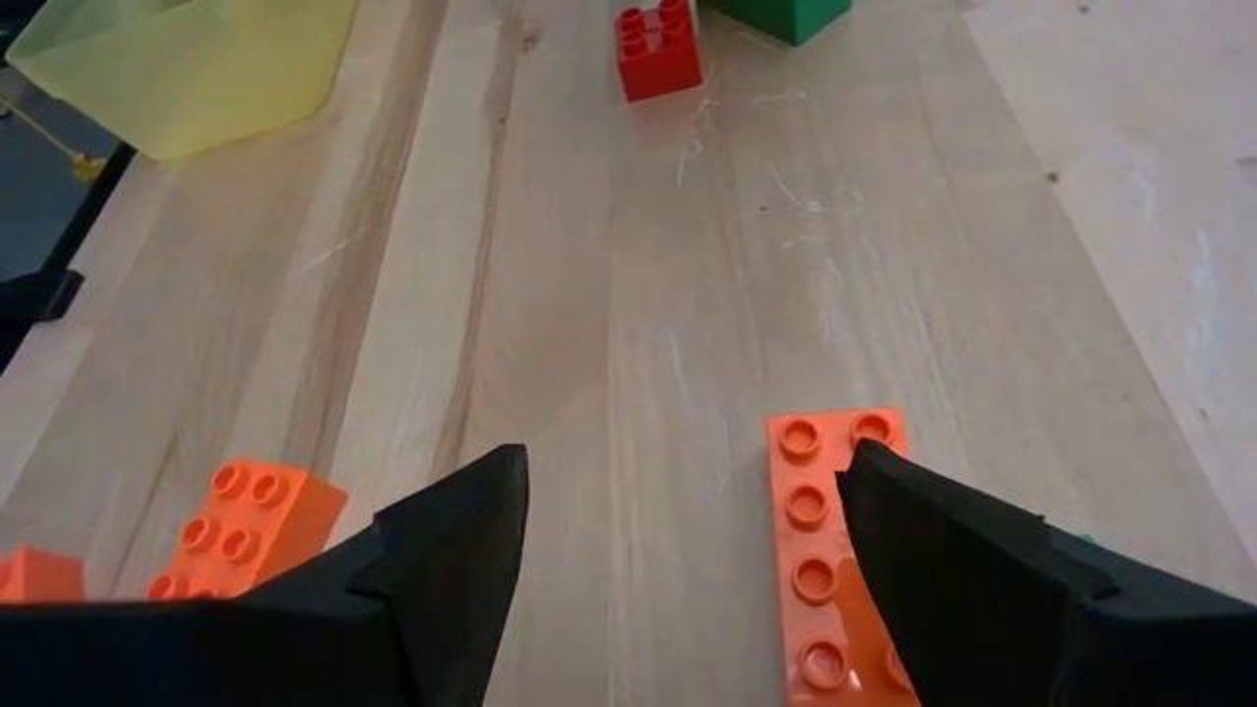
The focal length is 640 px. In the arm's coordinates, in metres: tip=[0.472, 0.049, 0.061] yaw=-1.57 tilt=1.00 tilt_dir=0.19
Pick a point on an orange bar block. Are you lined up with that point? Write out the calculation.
Orange bar block: at (845, 668)
Where the gripper would land if lowered vertically: (743, 568)
Offset right in the picture ≈ 0.020 m
Offset up in the picture ≈ -0.026 m
Picture right, in the arm's axes = (cos(yaw), sin(yaw)) = (cos(-1.57), sin(-1.57)) = (0.001, -1.000)
Picture up, in the arm's axes = (-sin(yaw), cos(yaw)) = (1.000, 0.001)
Move = offset right × picture right + offset up × picture up = 0.020 × (0.001, -1.000) + (-0.026) × (1.000, 0.001) = (-0.026, -0.020) m
Target = tip + move = (0.472, 0.049) + (-0.026, -0.020) = (0.446, 0.029) m
Length of the move = √((-0.026)² + (-0.020)²) = 0.033 m
Lined up (within 0.02 m)? 0.033 ≥ 0.02, so no
